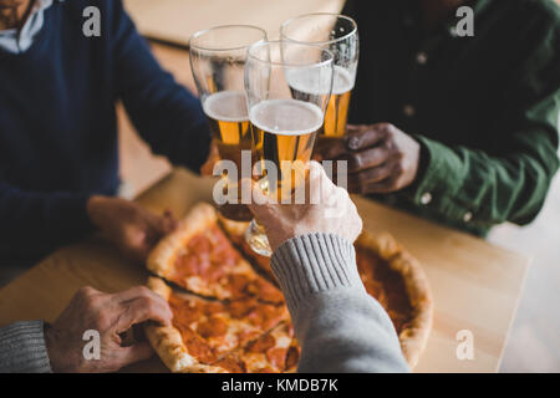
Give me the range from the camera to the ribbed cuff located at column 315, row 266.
53.2 centimeters, roughly.
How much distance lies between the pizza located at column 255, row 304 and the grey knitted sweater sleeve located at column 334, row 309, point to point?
About 22.5 centimeters, straight-line.
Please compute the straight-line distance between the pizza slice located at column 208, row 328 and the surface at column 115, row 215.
Somewhere around 21.0 centimeters.
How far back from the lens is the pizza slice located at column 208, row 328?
The depth is 68.7 centimeters.
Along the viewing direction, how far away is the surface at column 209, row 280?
That's 74.9 centimeters.
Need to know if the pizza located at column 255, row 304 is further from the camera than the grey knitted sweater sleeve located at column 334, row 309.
Yes
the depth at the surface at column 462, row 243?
About 80.9 centimeters from the camera.
